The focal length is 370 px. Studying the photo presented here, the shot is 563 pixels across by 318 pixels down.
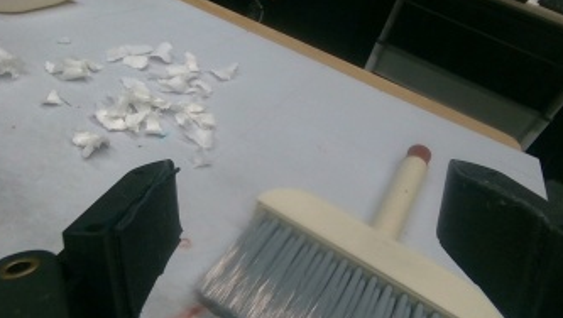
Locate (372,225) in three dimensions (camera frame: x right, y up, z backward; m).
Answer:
(0.067, -0.049, -0.267)

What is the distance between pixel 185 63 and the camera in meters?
0.392

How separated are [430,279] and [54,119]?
0.920 feet

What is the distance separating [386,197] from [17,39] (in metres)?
0.362

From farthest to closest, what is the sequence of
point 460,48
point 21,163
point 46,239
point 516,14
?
1. point 460,48
2. point 516,14
3. point 21,163
4. point 46,239

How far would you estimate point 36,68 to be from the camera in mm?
314

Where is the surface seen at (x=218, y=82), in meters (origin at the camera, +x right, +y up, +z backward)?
(-0.064, 0.079, -0.380)

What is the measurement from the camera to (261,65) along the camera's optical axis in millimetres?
437

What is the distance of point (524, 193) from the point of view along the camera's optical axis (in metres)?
0.077

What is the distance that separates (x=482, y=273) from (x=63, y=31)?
0.430 metres

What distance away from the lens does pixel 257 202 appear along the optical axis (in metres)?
0.230

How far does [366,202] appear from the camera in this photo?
29.3 cm

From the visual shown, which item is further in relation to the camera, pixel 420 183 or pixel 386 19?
pixel 386 19

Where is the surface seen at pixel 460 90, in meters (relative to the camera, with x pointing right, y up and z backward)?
(0.792, 0.302, -1.632)

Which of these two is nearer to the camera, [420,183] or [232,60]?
[420,183]

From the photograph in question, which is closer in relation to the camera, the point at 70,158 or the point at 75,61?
the point at 70,158

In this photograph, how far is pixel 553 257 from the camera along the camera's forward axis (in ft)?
0.215

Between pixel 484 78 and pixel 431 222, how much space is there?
152.6 centimetres

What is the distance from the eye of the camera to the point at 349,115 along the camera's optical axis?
39.8 cm

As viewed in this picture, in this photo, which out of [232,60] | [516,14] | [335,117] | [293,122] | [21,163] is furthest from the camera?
[516,14]

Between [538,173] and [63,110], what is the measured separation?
475 millimetres

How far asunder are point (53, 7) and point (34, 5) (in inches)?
0.93

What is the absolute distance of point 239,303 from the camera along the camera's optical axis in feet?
0.624
